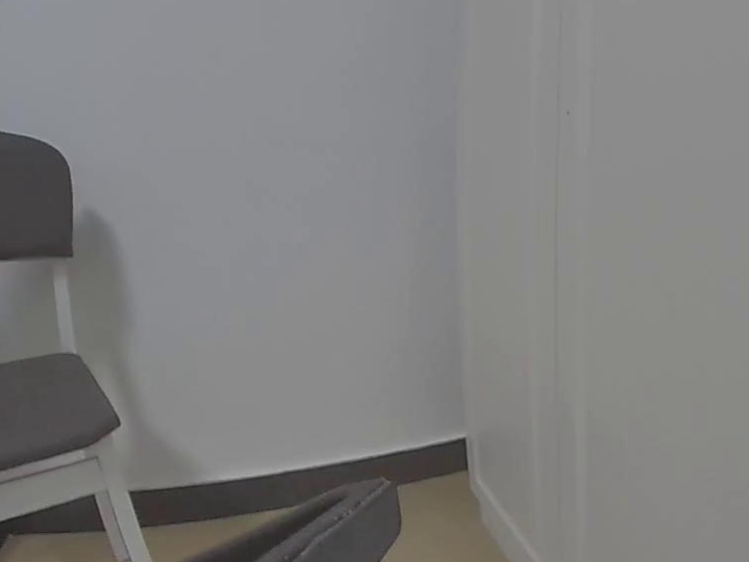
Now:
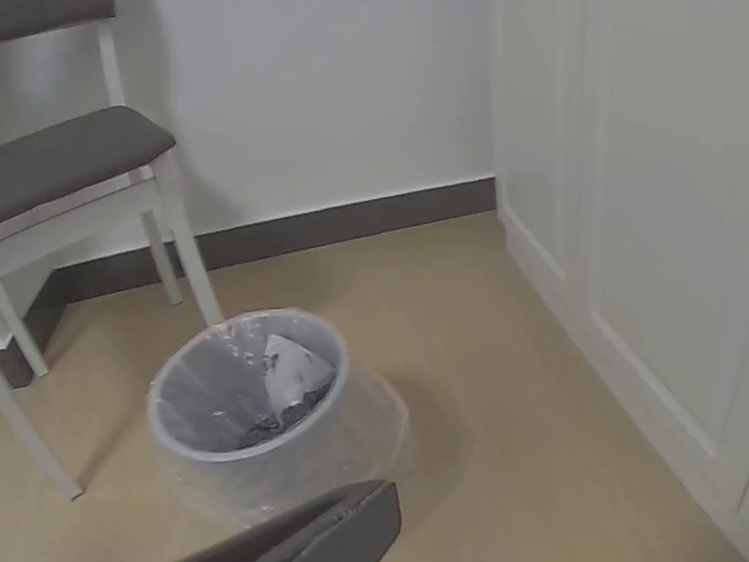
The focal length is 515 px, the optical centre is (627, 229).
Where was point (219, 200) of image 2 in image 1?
[171, 454]
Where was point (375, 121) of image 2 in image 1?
[339, 382]
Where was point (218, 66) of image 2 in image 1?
[176, 315]
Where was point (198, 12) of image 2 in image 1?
[158, 257]
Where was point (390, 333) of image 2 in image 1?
out of view
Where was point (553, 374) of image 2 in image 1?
out of view
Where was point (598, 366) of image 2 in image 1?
out of view
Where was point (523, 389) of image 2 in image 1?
out of view
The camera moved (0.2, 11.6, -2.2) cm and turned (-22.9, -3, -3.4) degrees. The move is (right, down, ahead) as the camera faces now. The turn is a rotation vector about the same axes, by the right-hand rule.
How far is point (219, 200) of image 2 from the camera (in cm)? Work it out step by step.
In image 1: (171, 454)
Lens distortion: too large to triangulate
Estimated depth ≈ 94.7 cm
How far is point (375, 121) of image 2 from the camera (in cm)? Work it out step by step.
In image 1: (339, 382)
Lens distortion: too large to triangulate
Estimated depth ≈ 107.4 cm
